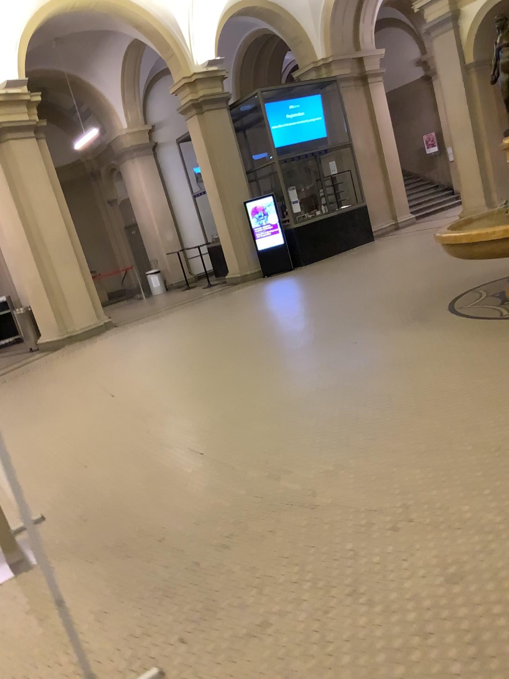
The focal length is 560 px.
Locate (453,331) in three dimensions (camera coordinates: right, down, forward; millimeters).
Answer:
(1742, -5, 4902)

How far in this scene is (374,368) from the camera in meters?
4.54

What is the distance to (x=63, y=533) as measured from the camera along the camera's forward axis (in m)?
3.19

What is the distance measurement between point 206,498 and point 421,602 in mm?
1447

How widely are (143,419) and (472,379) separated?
2.65 meters

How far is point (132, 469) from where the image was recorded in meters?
3.82

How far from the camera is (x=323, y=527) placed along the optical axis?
2.55 metres

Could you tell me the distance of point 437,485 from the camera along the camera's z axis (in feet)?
8.68

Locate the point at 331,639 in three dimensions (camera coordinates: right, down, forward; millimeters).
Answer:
(264, 1037, 1902)

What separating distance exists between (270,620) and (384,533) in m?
0.63

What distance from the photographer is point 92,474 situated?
390 cm

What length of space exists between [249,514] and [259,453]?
712 millimetres

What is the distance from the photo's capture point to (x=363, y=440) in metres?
3.34

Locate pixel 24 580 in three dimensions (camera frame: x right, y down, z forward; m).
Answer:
(-1.12, 1.22, 2.76)

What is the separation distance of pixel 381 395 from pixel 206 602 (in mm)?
2109

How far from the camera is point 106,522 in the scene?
318 centimetres

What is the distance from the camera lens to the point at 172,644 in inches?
82.0
